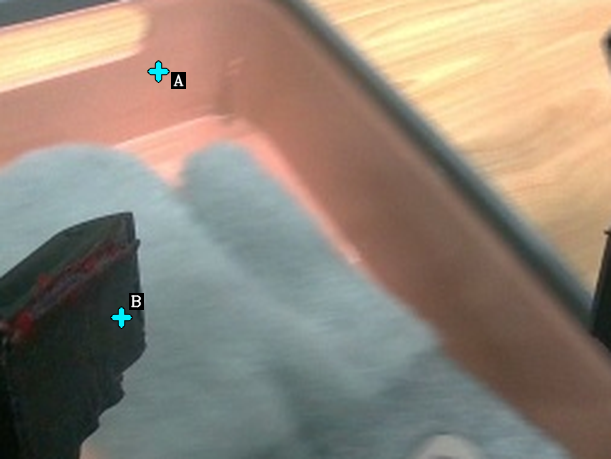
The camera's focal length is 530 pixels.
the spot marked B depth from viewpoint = 87 millimetres
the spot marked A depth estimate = 254 millimetres
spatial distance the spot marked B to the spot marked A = 194 millimetres
